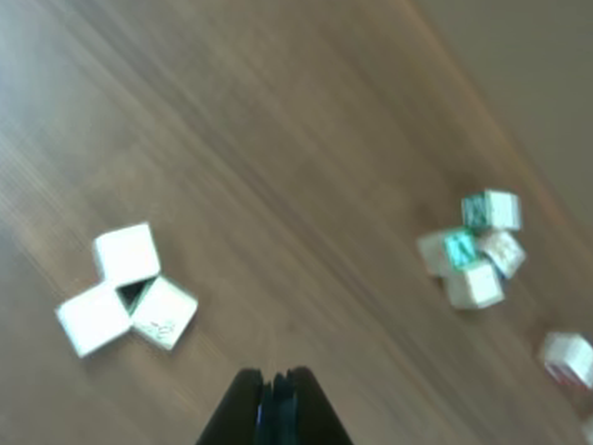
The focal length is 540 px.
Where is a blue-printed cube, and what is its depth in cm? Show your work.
Location: (490, 207)
Edge pixels: (463, 210), (518, 210)
Size in pixels = 518 - 463 = 55 px
Real size: about 4.5 cm
Depth = focal length * real size / size in pixels = 540 * 4.5 / 55 = 44.2 cm
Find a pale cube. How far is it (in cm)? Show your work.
Location: (572, 360)
Edge pixels: (560, 382), (582, 337)
Size in pixels = sqrt((582 - 560)^2 + (382 - 337)^2) = 50 px
Real size: about 4.4 cm
Depth = focal length * real size / size in pixels = 540 * 4.4 / 50 = 47.5 cm
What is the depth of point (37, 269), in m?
0.319
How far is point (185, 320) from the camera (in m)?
0.321
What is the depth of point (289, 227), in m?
0.392
